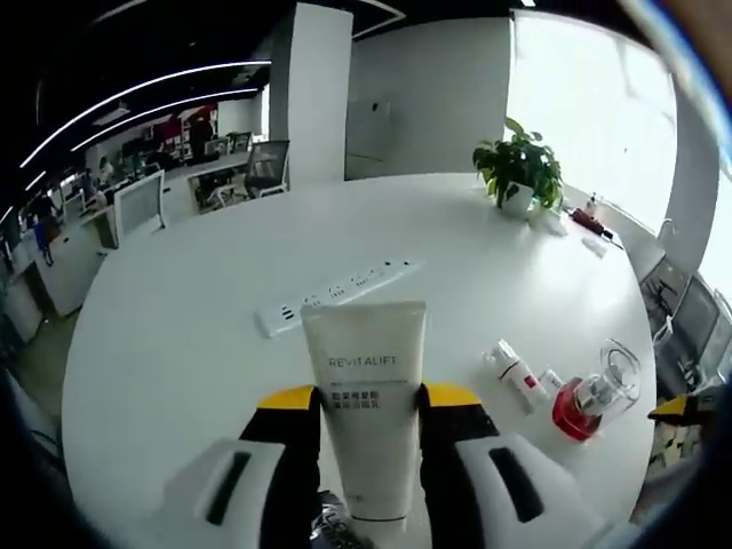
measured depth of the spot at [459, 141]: 2.23 m.
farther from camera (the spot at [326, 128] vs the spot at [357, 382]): The spot at [326, 128].
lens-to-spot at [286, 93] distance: 1.92 m.
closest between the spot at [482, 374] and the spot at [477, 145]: The spot at [482, 374].
